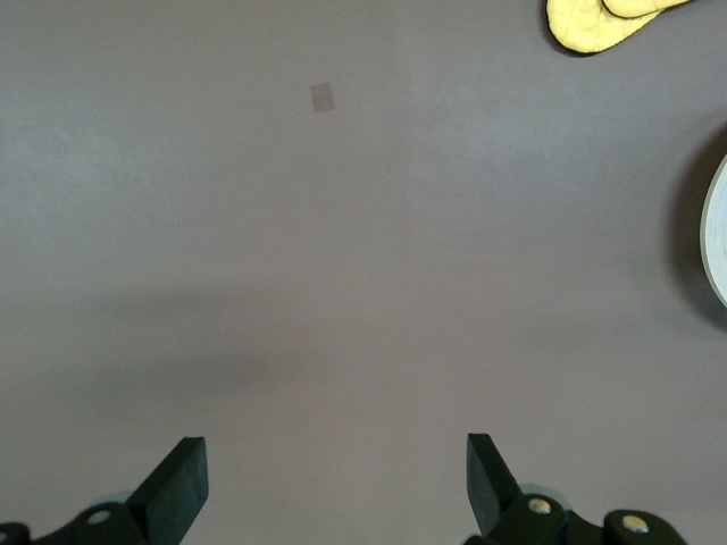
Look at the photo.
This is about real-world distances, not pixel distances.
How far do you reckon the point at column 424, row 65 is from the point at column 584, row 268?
Close to 31.5 cm.

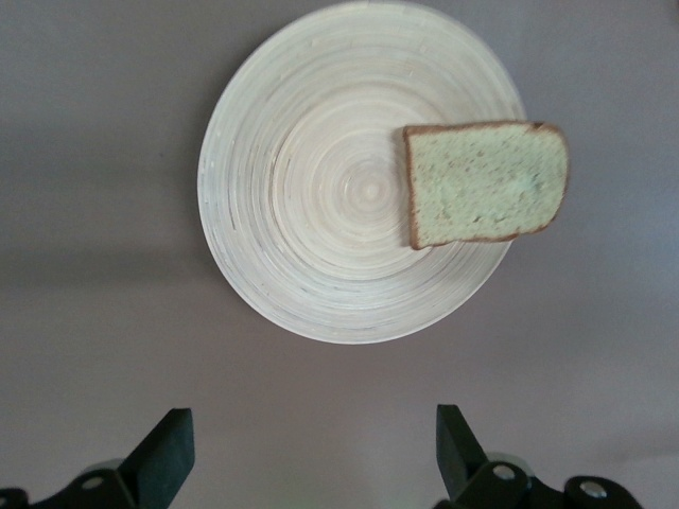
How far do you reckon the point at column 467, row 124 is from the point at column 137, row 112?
Close to 28.2 cm.

